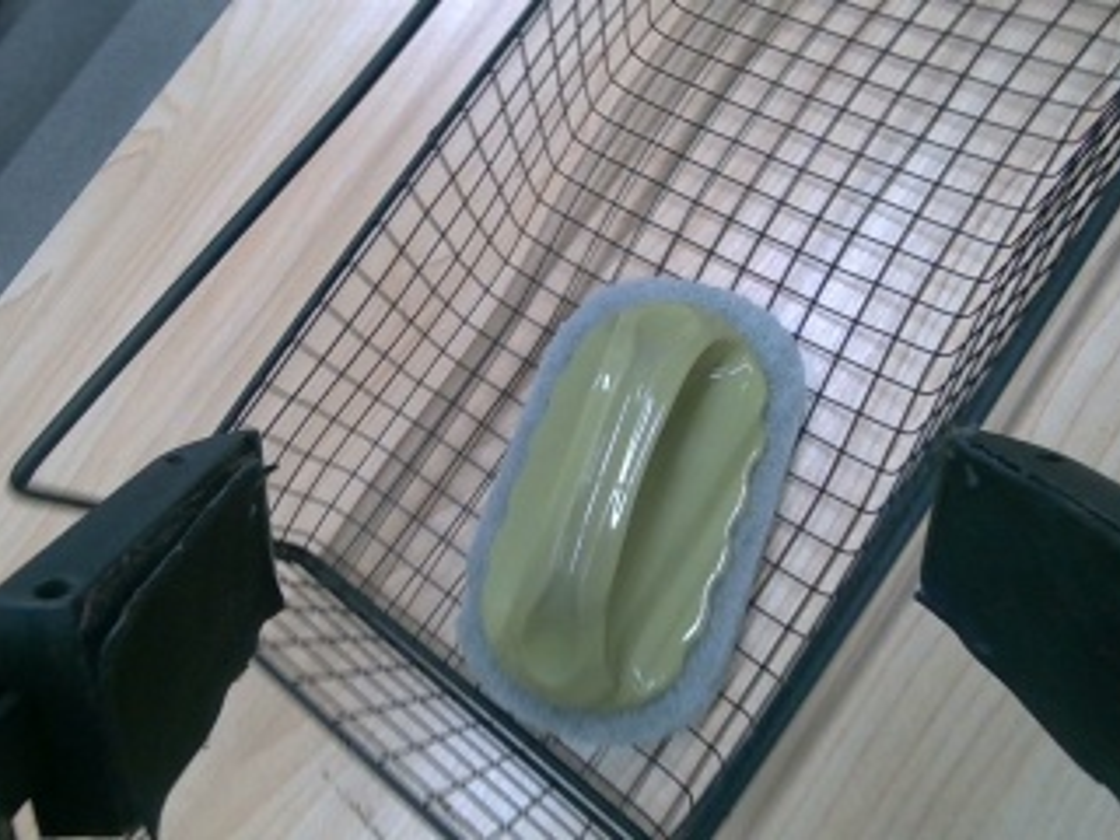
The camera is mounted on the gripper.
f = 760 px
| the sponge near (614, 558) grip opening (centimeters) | 7.7 |
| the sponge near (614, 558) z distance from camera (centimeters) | 18.7 |
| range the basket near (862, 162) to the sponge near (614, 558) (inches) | 6.3 |
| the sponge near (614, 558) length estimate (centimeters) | 13.3 |
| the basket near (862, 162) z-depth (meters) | 0.246 |
